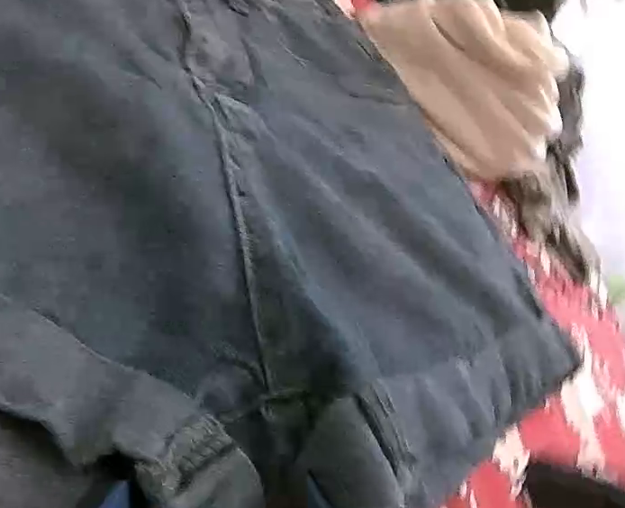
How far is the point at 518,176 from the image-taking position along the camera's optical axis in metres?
0.527

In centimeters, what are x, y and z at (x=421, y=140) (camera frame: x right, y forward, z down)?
(7.1, 42.8, -7.3)

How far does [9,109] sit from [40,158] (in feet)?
0.067

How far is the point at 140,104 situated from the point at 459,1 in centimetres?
31.6

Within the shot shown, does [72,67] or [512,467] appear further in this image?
[512,467]

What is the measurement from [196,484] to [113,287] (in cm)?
7.0

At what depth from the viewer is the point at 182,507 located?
144 mm

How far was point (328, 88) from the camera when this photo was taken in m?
0.383

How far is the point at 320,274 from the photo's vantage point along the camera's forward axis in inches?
10.34

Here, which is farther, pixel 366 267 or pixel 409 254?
pixel 409 254

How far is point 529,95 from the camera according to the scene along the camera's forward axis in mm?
471

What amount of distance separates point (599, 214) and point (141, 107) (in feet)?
4.385

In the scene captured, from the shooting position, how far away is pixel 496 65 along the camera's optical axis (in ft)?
1.508

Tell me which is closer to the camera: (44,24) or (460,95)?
(44,24)

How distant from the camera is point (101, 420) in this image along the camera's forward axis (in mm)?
154

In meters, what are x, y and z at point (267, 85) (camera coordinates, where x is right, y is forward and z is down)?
(-0.021, 0.331, -0.085)

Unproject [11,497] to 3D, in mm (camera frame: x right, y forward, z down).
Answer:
(-68, 135, 55)

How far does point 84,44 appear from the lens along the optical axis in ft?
0.792

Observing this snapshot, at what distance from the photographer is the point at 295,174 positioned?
0.289 meters

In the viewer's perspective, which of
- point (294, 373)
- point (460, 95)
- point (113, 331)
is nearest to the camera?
point (113, 331)

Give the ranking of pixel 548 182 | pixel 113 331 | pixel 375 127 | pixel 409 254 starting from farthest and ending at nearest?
pixel 548 182 → pixel 375 127 → pixel 409 254 → pixel 113 331

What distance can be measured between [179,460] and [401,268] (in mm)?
169

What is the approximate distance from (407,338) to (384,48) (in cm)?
30.0
